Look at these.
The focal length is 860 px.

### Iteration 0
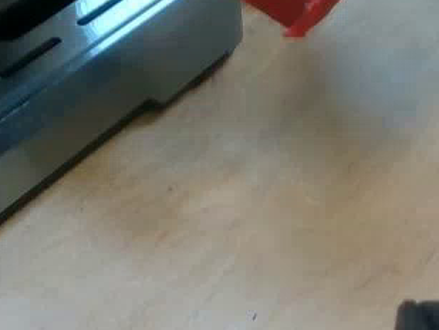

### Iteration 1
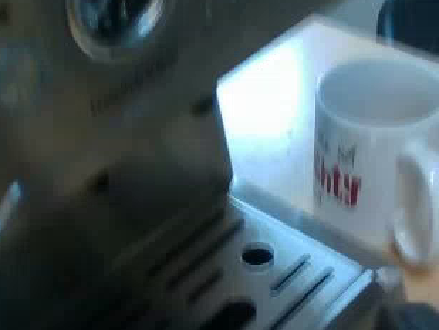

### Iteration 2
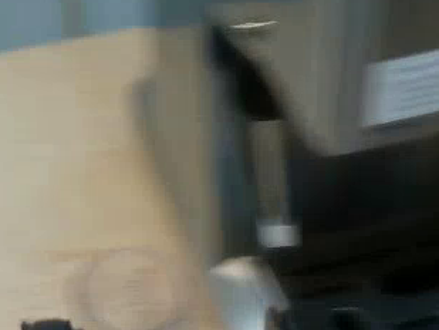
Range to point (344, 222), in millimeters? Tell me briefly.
Approximately 483 mm.
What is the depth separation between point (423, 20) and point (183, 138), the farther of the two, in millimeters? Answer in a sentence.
Point (183, 138) sits 230 mm further back.
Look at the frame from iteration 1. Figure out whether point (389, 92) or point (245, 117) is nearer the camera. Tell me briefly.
Going with point (389, 92).
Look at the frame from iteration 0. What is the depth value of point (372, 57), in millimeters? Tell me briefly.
Looks like 501 mm.
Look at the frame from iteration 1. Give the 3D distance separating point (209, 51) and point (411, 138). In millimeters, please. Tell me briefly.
Straight line: 243 mm.
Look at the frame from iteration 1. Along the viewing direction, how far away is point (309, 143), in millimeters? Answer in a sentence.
It's about 662 mm away.
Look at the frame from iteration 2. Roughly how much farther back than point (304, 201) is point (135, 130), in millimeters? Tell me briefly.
Something like 180 mm.
